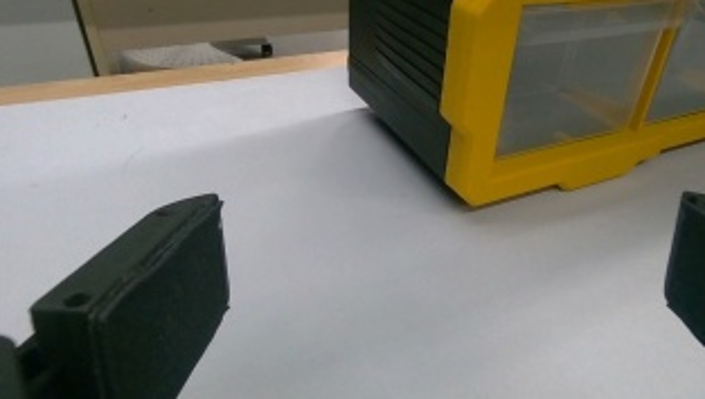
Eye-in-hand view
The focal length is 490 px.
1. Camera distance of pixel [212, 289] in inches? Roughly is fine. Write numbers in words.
four inches
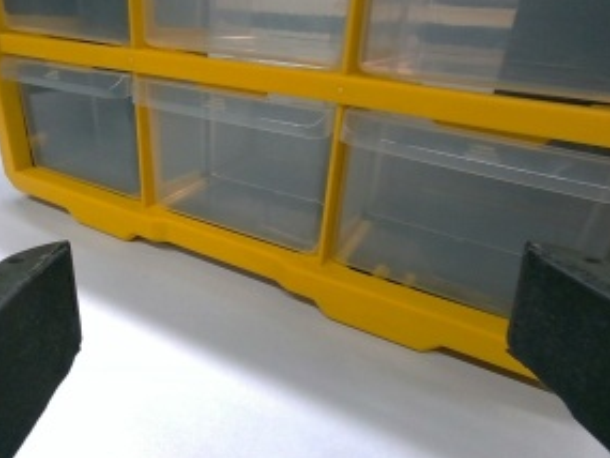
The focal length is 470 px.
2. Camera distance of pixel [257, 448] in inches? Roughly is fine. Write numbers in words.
seven inches
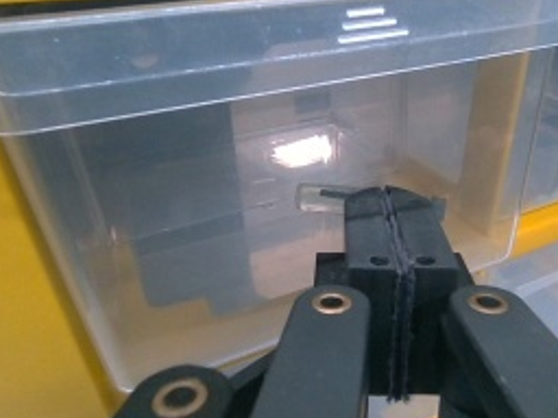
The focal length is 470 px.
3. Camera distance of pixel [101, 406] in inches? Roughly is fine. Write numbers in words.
four inches
